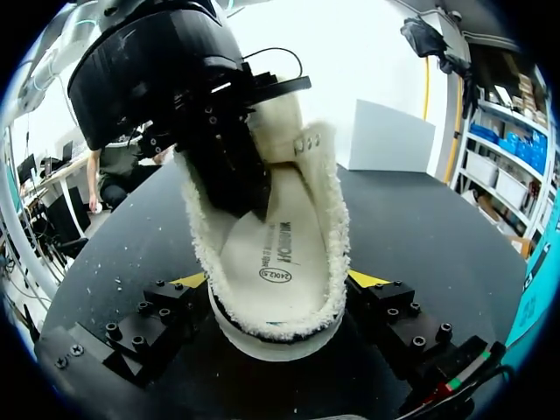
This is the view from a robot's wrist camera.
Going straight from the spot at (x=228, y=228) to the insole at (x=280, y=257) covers 4.7 cm.
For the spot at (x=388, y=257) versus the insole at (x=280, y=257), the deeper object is the spot at (x=388, y=257).
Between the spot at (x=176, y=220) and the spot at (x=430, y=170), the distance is 230.4 cm.
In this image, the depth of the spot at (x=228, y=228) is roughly 13.1 cm.
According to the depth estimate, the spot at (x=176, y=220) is 18.2 cm from the camera.
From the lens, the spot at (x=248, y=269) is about 10.0 cm away.
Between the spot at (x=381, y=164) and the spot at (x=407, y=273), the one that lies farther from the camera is the spot at (x=381, y=164).
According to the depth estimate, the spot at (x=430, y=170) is 154.7 cm from the camera.
